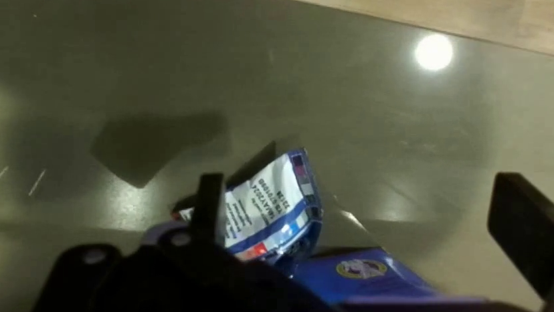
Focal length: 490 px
**Question:** need distance the crumpled blue-and-white packet at <273, 206> to the spot at pixel <196, 100>
Options: 2.6 inches | 5.3 inches
**Answer:** 2.6 inches

**Question:** How far back from the lens is the crumpled blue-and-white packet at <273, 206>?
Options: 9.7 inches | 41.6 inches | 20.1 inches
**Answer:** 9.7 inches

**Question:** Can you tell how far the spot at pixel <243, 121> is from the camera?
Options: 9.5 inches | 6.4 inches
**Answer:** 9.5 inches

